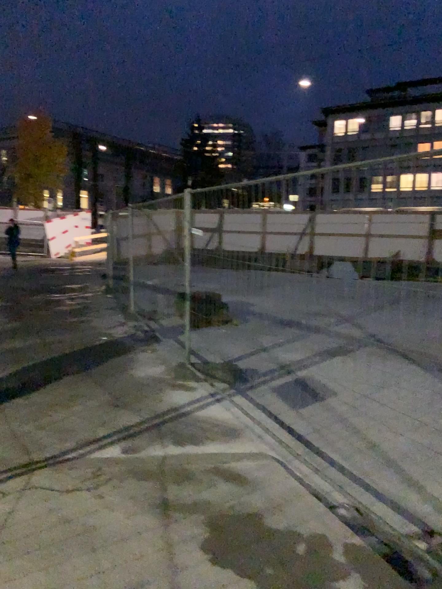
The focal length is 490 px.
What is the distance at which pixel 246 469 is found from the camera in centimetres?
319

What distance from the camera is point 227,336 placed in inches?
164

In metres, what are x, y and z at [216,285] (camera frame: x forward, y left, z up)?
(4.38, 0.03, 0.02)

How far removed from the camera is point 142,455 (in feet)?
11.1

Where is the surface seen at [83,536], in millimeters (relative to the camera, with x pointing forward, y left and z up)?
(2410, 676, -1222)

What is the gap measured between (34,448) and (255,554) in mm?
1893

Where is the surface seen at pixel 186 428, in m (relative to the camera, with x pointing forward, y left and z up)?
(3.88, 0.27, -1.11)

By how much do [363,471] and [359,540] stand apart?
2.56 ft

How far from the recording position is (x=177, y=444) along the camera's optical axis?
357cm

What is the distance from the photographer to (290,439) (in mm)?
3666

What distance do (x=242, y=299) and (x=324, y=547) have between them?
1968 millimetres

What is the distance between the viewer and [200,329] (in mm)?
4750

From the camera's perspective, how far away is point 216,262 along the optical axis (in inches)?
174

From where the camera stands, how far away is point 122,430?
3.82 metres

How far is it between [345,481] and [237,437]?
0.92 metres

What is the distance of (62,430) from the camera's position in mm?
3799

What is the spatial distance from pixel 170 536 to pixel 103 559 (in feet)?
1.13
